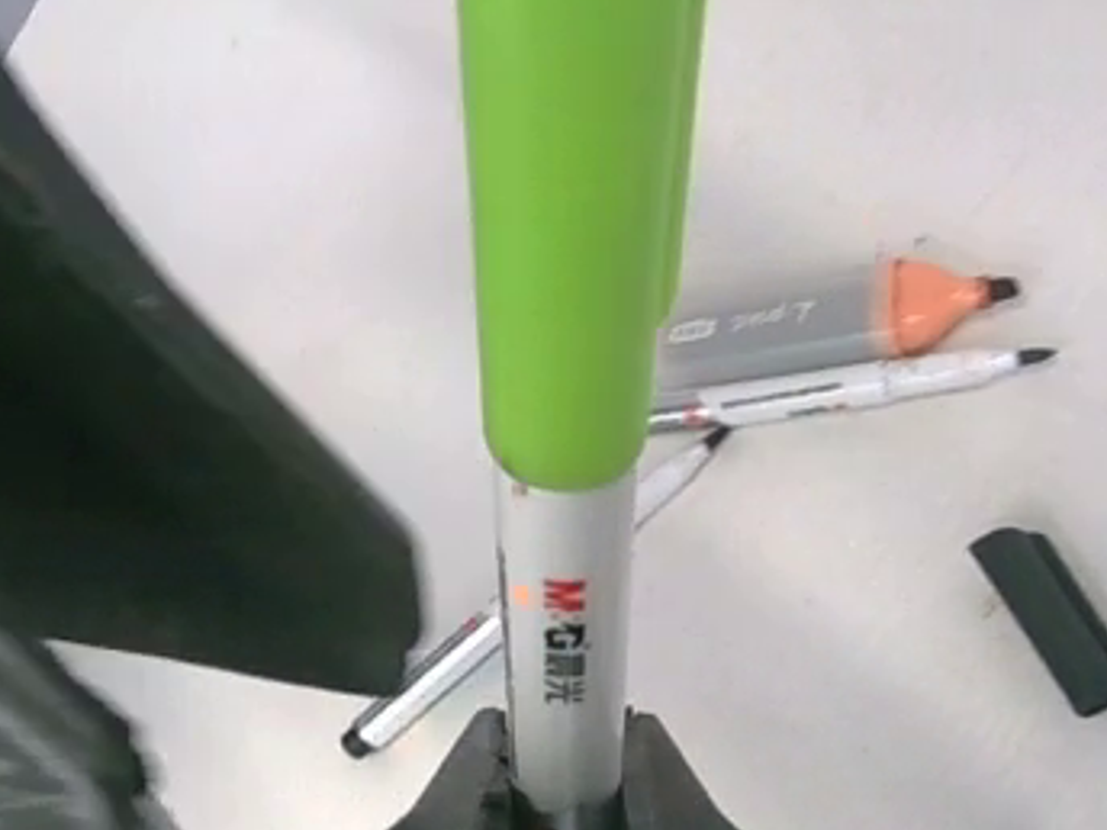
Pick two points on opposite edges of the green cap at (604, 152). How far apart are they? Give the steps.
True size ~ 1.1 cm
Edges: (471, 152), (690, 152)
Apparent size = 690 - 471 = 219 px
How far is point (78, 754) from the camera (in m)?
0.081
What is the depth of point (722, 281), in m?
0.324
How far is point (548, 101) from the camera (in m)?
0.060
